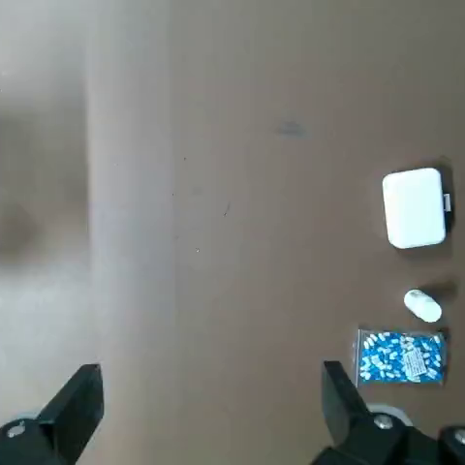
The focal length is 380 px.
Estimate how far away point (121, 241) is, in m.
0.581
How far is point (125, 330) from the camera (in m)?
0.602
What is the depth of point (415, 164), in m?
0.543
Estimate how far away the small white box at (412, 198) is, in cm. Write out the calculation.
Real span ~ 10.6 cm
Edges: (409, 171), (419, 246)
Apparent span = sqrt((419 - 409)**2 + (246 - 171)**2) = 76 px
Depth = focal length * real span / apparent span = 380 * 10.6 / 76 = 53.0 cm
